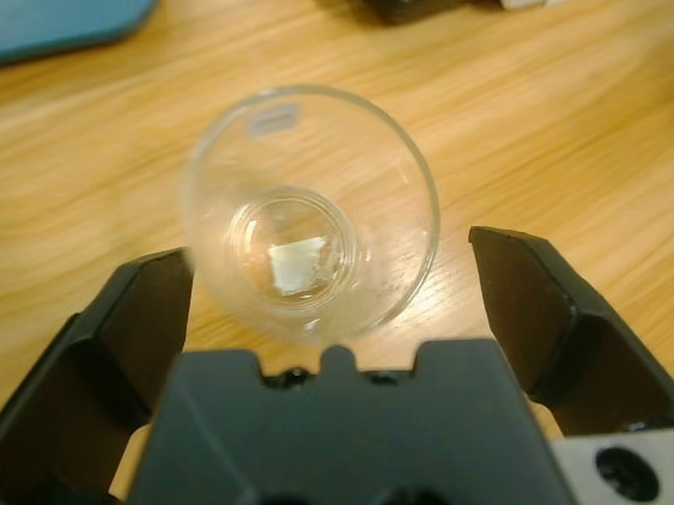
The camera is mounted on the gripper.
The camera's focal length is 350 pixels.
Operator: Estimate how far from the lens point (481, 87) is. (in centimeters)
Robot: 21.9 cm
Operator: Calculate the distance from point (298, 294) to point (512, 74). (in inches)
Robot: 7.4 in
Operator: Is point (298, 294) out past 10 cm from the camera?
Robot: yes
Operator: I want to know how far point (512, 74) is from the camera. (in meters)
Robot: 0.226 m
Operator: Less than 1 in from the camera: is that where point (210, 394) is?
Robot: no
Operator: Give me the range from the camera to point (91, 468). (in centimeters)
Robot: 6.9 cm
